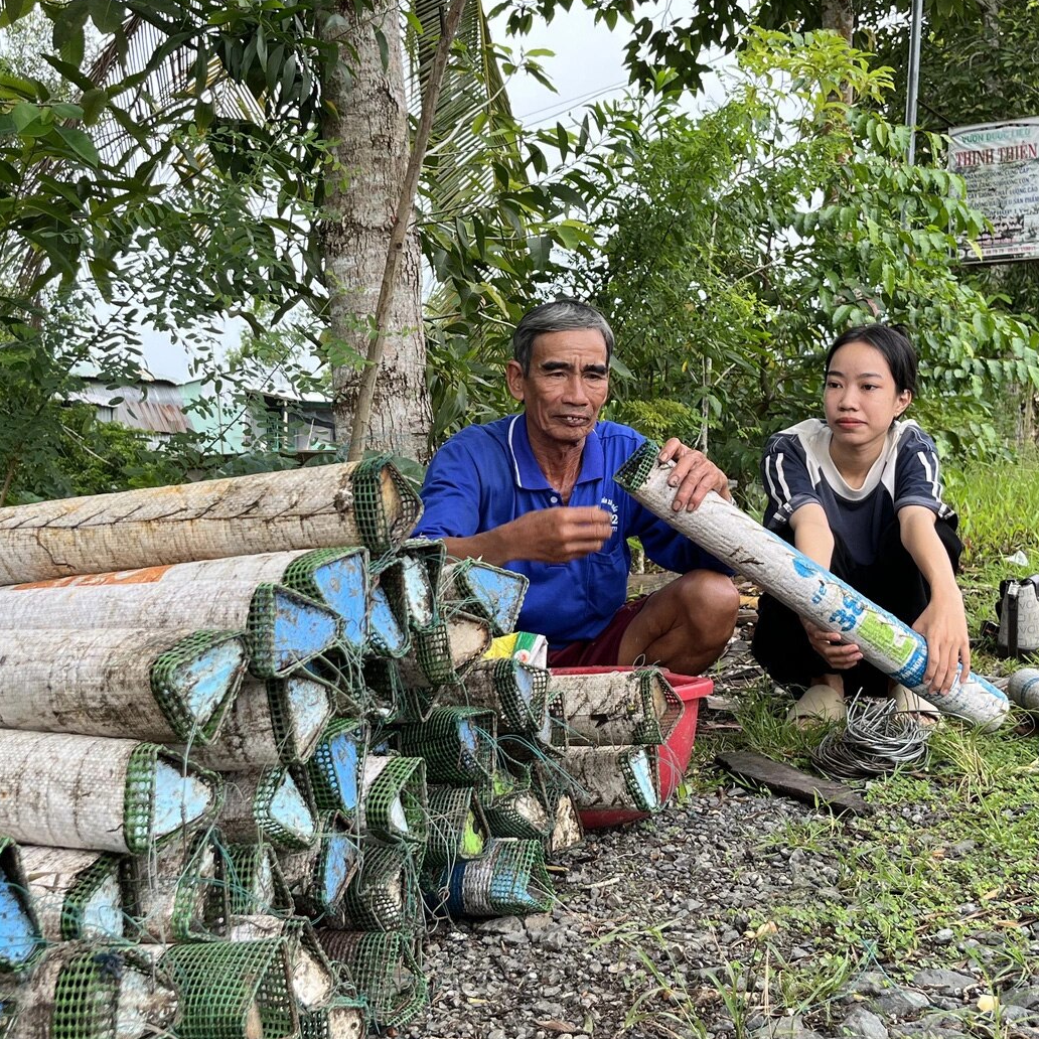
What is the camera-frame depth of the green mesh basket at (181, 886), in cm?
186.2
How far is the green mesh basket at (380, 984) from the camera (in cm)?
222.5
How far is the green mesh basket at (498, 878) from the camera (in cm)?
260.9
